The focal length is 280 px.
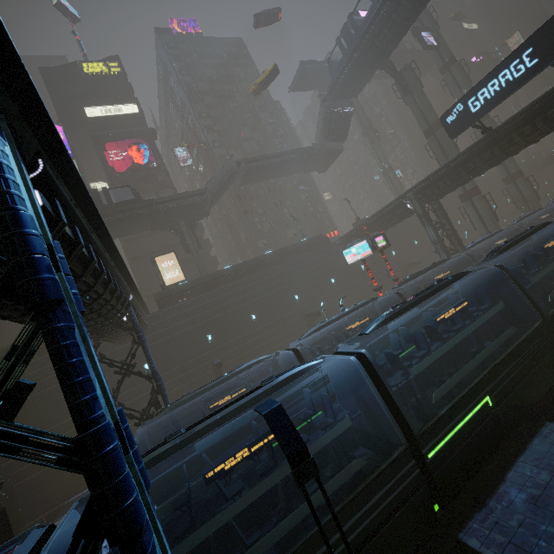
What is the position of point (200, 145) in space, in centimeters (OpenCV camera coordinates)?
(-1327, -2271, 4797)

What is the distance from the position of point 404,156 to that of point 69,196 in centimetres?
7713

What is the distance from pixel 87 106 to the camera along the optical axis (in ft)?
140

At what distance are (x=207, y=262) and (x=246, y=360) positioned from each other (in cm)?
1840

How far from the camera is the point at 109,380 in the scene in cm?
2611

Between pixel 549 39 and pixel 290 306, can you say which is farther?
pixel 290 306

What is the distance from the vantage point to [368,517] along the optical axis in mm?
6801

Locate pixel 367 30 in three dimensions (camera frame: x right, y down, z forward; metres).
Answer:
(9.74, -26.51, 29.81)

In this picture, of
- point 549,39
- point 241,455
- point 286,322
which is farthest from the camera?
point 286,322

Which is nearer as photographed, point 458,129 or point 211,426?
point 211,426

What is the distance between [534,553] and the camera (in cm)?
597

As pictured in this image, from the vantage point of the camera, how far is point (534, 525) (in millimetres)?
6461

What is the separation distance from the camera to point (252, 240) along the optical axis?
45719 mm

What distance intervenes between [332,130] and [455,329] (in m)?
37.9

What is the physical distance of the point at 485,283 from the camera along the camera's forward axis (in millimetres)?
12305

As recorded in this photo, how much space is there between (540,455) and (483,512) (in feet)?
8.48

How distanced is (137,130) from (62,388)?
169ft

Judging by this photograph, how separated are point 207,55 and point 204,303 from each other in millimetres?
52549

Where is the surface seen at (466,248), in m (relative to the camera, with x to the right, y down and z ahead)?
(15.63, -2.40, 22.89)

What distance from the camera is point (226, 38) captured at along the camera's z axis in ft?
188

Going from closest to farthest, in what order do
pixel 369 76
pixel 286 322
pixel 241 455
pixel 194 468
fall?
pixel 241 455 < pixel 194 468 < pixel 286 322 < pixel 369 76

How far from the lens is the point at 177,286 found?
102 ft

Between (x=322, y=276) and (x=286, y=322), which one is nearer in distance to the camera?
(x=286, y=322)
